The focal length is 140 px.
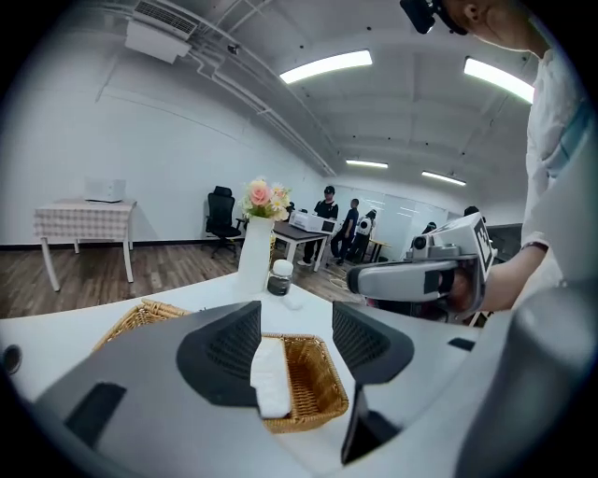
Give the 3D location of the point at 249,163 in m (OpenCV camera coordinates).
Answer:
(-1.016, -1.474, 2.656)

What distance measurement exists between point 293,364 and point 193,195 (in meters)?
2.67

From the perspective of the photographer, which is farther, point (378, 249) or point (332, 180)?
point (332, 180)

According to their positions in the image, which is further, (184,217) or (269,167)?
(269,167)

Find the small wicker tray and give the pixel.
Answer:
(318, 386)

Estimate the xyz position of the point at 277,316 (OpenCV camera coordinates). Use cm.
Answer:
(-5.7, 21.3, 33.3)

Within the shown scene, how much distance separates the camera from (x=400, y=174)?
3775mm

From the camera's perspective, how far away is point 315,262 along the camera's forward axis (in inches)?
100.48

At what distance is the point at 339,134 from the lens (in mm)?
3565

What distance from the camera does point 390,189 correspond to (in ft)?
12.99

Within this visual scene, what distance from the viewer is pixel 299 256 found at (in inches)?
121.96

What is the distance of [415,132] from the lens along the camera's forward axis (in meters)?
2.30

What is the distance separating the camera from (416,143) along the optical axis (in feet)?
8.63

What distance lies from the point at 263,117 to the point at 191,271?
2.99m

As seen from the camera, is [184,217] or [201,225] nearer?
[184,217]

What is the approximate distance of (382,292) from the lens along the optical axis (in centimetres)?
9.1

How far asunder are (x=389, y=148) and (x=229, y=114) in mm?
4155

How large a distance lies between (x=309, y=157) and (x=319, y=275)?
11.607ft
